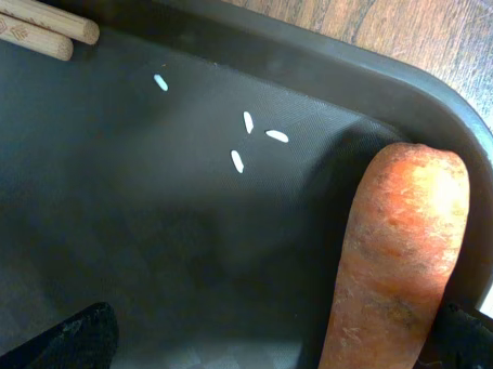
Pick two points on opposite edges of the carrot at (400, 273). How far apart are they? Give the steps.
Actual span ~ 2.6 cm
Edges: (340, 260), (445, 284)
Apparent span = sqrt((445 - 340)**2 + (284 - 260)**2) = 108 px
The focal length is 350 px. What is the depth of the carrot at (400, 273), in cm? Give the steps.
Distance = focal length * actual span / apparent span = 350 * 2.6 / 108 = 8.4 cm
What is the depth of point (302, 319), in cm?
11.9
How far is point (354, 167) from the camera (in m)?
0.11
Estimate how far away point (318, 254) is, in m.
0.11
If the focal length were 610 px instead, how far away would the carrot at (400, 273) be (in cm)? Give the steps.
Distance = focal length * actual span / apparent span = 610 * 2.6 / 108 = 14.7 cm
